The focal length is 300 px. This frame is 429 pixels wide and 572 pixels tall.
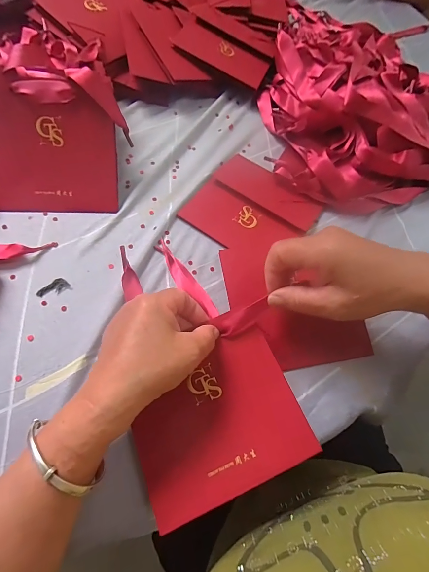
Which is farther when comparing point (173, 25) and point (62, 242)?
point (173, 25)

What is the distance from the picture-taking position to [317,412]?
27.9cm

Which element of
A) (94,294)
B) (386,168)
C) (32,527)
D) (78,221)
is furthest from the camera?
(386,168)

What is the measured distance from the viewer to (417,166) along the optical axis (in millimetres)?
388

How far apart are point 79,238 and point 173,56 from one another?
1.030 ft

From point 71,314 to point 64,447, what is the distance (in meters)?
0.144

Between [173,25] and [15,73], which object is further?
[173,25]

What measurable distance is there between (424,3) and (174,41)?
0.706 meters

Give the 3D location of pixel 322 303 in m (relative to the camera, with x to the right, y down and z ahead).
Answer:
(0.085, 0.013, 0.234)

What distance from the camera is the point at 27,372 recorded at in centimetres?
27.2

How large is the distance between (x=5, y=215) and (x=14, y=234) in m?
0.030

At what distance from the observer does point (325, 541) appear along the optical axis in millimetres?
226

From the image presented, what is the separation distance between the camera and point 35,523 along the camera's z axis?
6.99 inches

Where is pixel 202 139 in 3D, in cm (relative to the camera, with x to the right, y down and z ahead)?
(-1.7, -21.1, 42.6)

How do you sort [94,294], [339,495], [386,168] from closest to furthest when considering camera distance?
1. [339,495]
2. [94,294]
3. [386,168]

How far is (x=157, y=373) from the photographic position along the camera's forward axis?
0.666 ft

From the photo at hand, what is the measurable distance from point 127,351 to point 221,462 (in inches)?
4.84

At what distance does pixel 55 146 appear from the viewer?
339 mm

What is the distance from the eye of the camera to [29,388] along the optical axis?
0.267 meters

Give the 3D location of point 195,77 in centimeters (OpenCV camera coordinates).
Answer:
(-2.9, -31.3, 44.6)

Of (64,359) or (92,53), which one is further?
(92,53)

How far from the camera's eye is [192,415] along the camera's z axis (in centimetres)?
25.9

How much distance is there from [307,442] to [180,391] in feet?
0.377
